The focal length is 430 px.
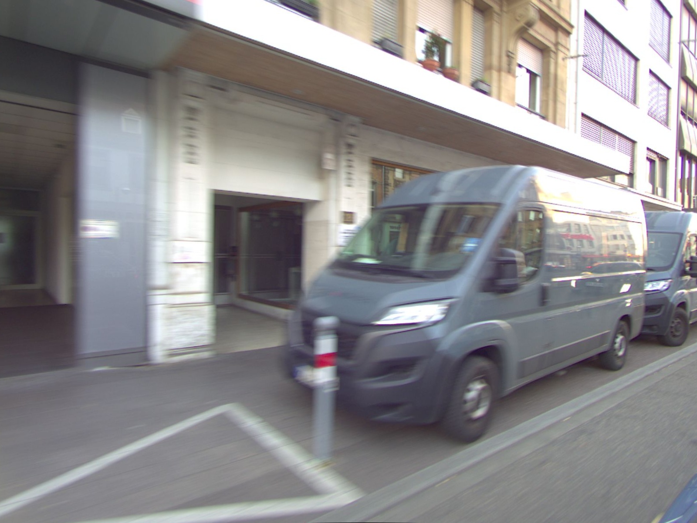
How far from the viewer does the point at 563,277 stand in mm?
4396

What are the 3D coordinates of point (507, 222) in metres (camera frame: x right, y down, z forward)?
(1.42, -0.33, 3.79)

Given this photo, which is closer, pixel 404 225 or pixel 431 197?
pixel 431 197

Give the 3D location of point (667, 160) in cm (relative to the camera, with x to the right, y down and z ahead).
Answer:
(1488, -453, 1952)

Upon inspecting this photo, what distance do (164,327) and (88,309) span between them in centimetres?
90

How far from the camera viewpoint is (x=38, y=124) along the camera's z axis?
6386 mm

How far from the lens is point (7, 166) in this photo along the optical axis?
9830 millimetres

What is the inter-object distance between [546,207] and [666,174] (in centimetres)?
2034

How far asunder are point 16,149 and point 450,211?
7902 millimetres

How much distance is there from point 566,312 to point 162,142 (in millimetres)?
5266

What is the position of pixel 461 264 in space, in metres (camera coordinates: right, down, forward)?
(0.94, 0.02, 3.55)

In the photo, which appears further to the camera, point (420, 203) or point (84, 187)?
point (84, 187)

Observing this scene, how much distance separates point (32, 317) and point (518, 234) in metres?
8.60

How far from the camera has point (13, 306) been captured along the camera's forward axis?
944cm

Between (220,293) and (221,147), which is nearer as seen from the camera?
(221,147)

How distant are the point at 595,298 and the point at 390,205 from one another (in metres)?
2.62

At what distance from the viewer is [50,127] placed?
648 cm

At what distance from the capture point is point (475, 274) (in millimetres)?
3466

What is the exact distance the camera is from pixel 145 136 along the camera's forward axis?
17.8 feet

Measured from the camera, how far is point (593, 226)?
4.88 metres

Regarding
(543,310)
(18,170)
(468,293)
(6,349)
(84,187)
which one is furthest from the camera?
(18,170)

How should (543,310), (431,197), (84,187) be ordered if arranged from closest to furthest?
(543,310) < (431,197) < (84,187)

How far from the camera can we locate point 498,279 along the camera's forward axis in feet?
11.8
